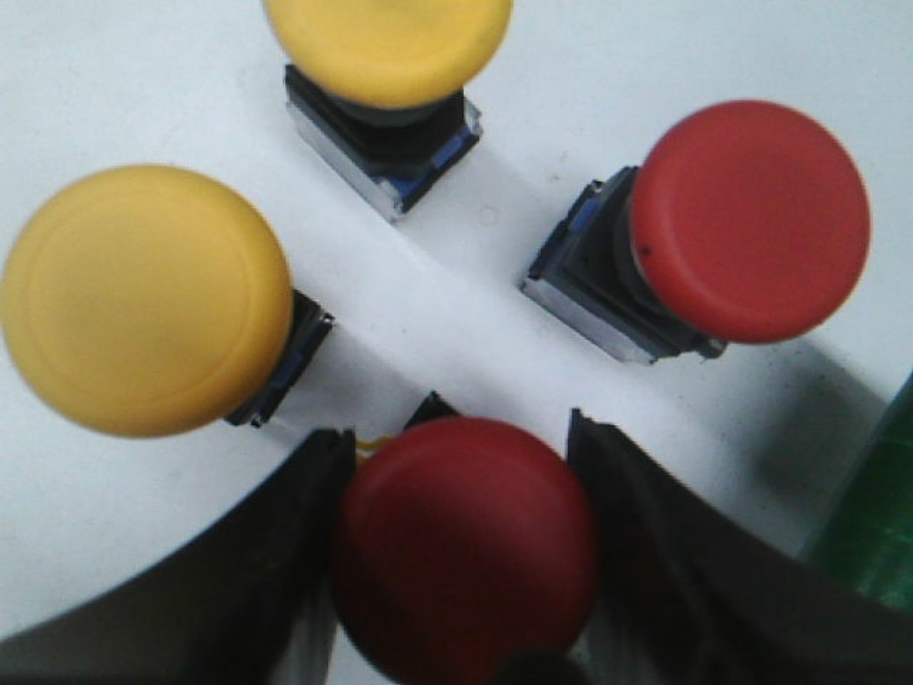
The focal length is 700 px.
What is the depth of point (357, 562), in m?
0.098
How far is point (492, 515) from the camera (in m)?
0.098
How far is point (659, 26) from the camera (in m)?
0.192
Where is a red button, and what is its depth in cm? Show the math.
Pixel: (749, 206)
Opposite edges: (750, 102), (750, 341)
Apparent span = 341 - 102 = 239 px
Actual span ≈ 3.7 cm
Distance from the camera = focal length · actual span / apparent span = 700 · 3.7 / 239 = 10.8 cm
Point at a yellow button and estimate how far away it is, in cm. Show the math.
Pixel: (147, 284)
Opposite edges: (139, 166), (154, 433)
Apparent span = √((154 - 139)² + (433 - 166)²) = 267 px
Actual span ≈ 3.7 cm
Distance from the camera = focal length · actual span / apparent span = 700 · 3.7 / 267 = 9.7 cm
